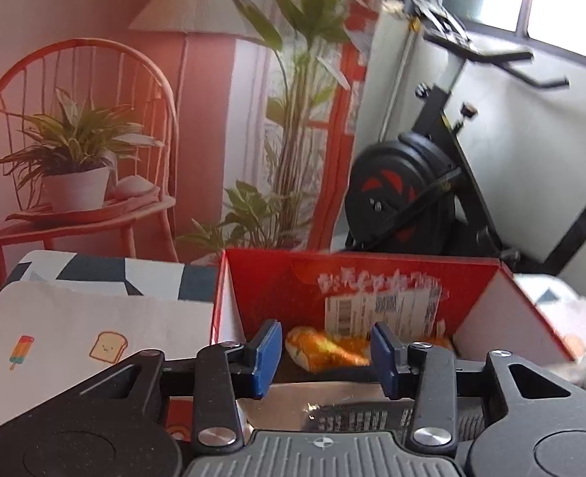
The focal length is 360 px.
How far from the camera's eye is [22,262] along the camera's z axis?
0.459m

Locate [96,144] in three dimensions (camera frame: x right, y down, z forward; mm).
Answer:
(-381, -180, 617)

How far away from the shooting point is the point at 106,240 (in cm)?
72.1

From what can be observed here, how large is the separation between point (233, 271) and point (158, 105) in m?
0.476

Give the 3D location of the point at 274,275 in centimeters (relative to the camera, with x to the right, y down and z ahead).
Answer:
(-1.8, 3.5, 35.1)

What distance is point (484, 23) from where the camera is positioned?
3.771 feet

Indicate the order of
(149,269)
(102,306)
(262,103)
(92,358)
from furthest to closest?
(262,103) > (149,269) > (102,306) > (92,358)

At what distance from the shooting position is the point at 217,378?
0.276 feet

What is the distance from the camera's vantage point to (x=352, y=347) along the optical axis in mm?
364

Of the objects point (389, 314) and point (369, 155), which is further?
point (369, 155)

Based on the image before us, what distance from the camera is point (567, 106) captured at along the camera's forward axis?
874 mm

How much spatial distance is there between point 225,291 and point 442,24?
3.370ft

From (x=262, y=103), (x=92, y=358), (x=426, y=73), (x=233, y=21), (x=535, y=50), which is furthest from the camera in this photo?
(x=426, y=73)

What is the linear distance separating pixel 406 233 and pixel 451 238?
0.163 m

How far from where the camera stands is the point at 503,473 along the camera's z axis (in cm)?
4.3

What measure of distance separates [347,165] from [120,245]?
2.097ft

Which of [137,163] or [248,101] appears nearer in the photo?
[137,163]

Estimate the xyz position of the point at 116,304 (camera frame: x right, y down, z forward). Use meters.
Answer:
(-0.229, 0.083, 0.428)

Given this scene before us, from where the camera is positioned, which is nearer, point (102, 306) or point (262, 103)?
point (102, 306)

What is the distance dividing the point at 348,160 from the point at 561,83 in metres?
0.719

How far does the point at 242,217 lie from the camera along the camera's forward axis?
0.903m

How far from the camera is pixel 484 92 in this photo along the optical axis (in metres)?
1.125

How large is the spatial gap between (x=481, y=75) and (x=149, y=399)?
4.628ft
